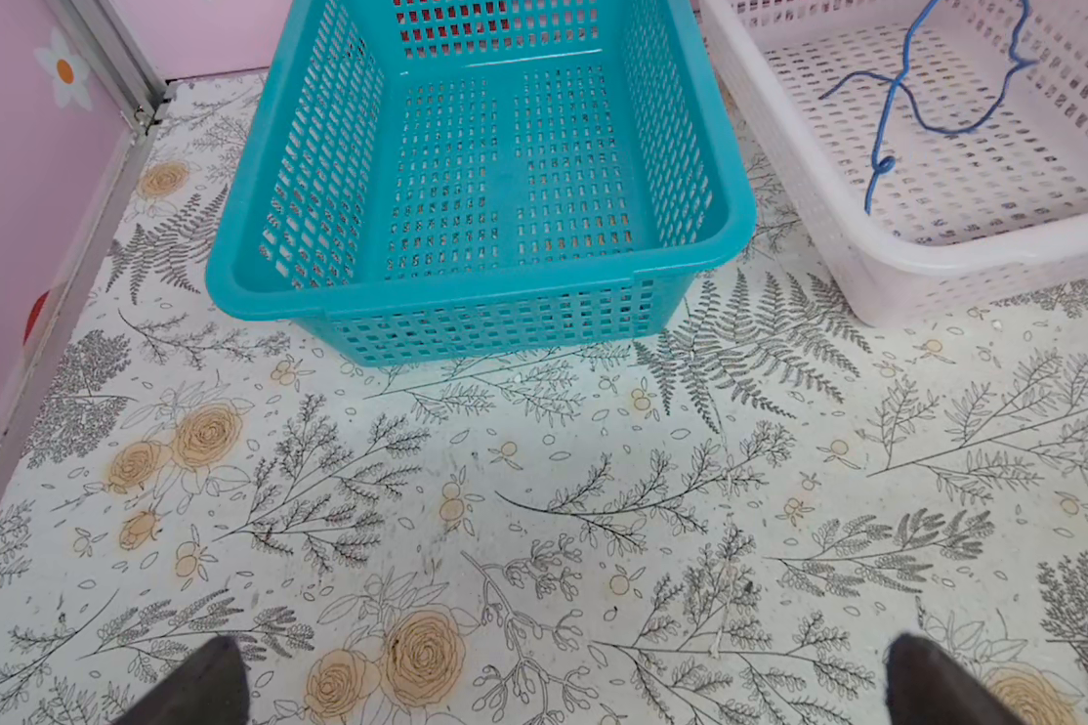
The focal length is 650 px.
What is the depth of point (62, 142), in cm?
53.6
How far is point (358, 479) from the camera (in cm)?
35.8
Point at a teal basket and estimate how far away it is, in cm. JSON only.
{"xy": [491, 185], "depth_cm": 47.9}
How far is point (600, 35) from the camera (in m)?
0.553
